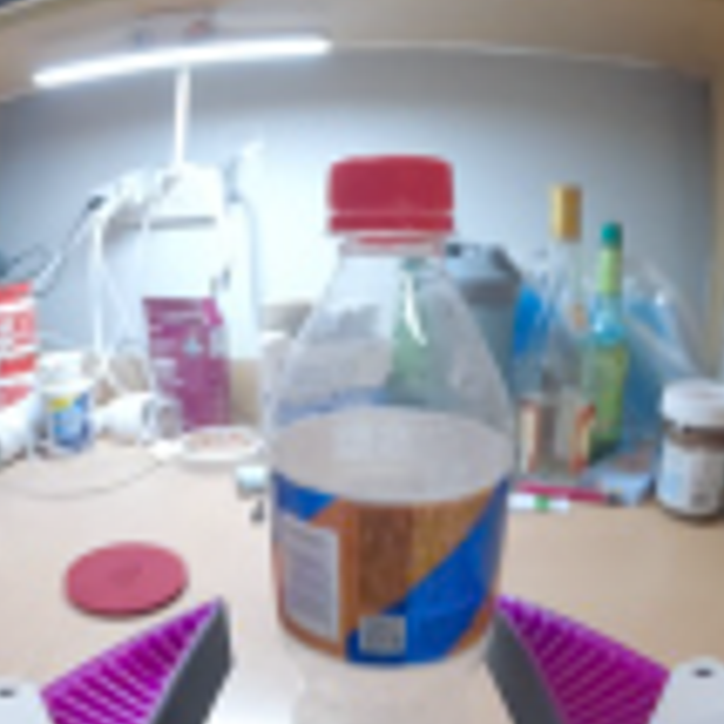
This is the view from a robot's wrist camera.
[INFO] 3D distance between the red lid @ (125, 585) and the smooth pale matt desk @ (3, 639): 9.8 centimetres
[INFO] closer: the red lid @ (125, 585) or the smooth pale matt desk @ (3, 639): The smooth pale matt desk
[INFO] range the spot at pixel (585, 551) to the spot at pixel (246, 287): 57.4 centimetres
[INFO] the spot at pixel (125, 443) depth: 65.9 centimetres
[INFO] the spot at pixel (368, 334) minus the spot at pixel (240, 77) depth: -62.0 centimetres
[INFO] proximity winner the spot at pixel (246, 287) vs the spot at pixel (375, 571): The spot at pixel (375, 571)
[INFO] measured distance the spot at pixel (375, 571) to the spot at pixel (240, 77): 78.8 centimetres
